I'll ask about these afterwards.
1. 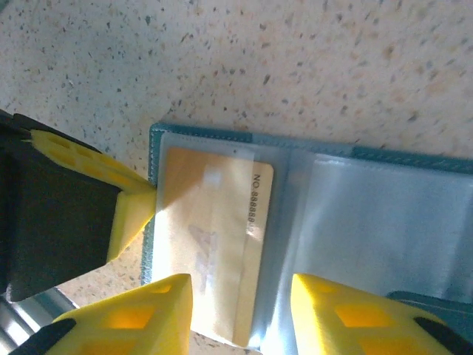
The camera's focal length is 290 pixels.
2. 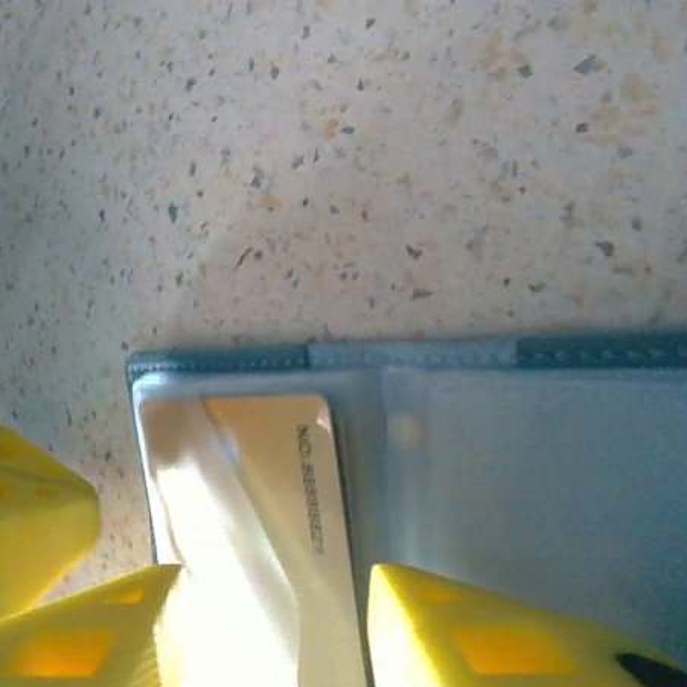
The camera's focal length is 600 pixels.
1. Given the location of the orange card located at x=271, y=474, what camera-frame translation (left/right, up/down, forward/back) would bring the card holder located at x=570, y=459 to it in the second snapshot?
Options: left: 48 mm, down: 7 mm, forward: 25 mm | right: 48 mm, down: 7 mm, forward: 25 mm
left: 48 mm, down: 7 mm, forward: 25 mm
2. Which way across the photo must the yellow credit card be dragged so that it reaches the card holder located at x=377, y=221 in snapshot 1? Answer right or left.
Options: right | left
right
